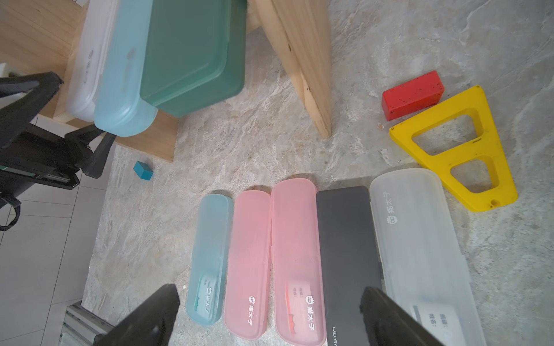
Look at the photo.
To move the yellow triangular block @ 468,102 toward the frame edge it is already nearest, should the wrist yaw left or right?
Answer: Left.
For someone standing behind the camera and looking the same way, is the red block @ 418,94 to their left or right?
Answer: Right.
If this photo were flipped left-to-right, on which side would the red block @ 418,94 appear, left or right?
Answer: Left.
